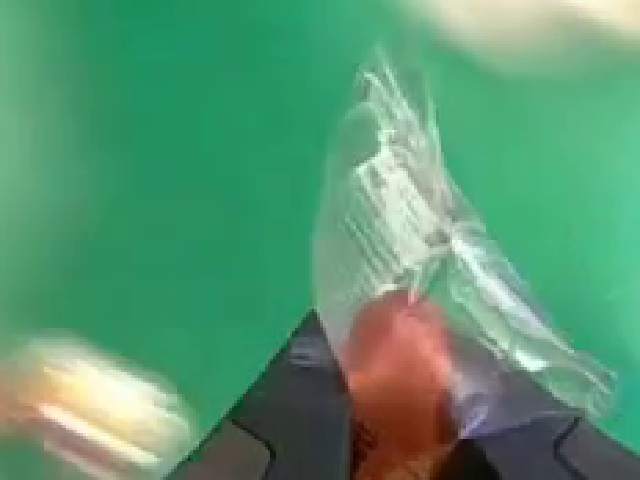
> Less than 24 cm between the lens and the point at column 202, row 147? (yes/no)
no
